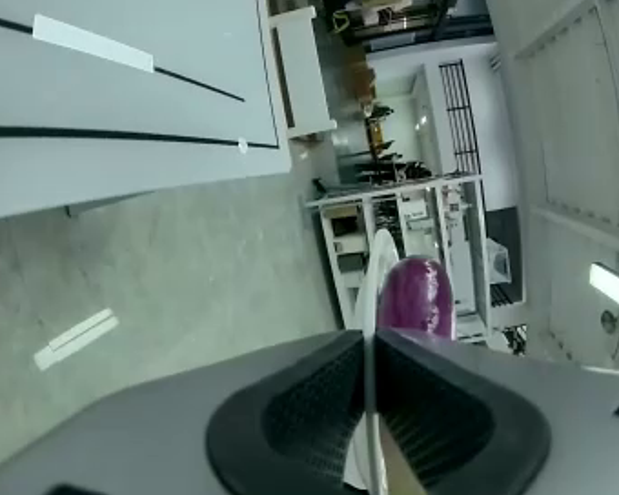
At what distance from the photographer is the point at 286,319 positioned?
220.4 centimetres

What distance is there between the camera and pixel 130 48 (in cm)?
20.5

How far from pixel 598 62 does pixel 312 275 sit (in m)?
3.326

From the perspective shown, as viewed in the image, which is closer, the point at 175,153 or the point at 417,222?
the point at 175,153

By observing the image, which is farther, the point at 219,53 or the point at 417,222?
the point at 417,222

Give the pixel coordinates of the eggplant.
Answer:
(414, 297)

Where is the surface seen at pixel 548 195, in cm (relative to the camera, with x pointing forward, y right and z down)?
(251.4, 288.9, -53.5)

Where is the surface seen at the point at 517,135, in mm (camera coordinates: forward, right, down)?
(2574, 2556, -1329)

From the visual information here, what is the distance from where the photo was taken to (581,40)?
1175 mm

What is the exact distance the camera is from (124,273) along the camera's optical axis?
0.979m

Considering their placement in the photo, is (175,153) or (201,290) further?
(201,290)

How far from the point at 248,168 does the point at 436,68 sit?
18.722 feet

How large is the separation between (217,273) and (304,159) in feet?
6.386

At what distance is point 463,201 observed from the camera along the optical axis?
2577 mm

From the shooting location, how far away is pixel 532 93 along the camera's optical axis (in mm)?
2242

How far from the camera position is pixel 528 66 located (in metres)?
2.111

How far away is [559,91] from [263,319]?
3.437 m

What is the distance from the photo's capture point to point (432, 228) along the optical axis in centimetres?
287.5
